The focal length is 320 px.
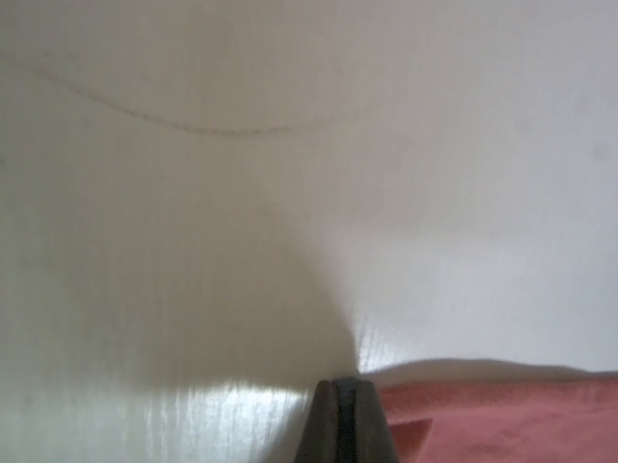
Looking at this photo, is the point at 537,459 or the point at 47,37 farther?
the point at 537,459

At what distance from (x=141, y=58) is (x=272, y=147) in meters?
0.031

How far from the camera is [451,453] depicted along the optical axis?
11.7cm

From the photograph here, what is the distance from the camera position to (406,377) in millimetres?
106

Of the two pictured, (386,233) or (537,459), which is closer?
(386,233)

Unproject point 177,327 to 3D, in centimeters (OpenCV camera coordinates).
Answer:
(-3.3, 2.3, 8.7)

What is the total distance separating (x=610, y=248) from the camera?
107 mm

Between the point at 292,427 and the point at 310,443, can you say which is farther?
the point at 292,427

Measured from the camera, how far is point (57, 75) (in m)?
0.068

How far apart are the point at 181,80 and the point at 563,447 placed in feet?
0.640

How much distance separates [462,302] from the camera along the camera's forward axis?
3.99 inches

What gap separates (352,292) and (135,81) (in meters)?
0.072

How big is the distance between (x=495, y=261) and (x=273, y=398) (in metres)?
0.082

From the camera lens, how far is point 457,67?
7.9 cm

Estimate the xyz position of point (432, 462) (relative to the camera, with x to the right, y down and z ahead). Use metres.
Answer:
(0.047, 0.081, 0.117)

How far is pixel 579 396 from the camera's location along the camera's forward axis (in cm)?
12.2

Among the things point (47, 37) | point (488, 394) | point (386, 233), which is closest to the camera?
point (47, 37)

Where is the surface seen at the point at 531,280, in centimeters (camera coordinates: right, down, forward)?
(7.9, 1.6, 10.4)

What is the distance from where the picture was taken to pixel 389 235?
0.090 m

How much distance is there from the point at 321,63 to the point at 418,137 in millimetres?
31

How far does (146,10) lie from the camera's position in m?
0.067

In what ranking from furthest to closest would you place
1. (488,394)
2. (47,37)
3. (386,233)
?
1. (488,394)
2. (386,233)
3. (47,37)
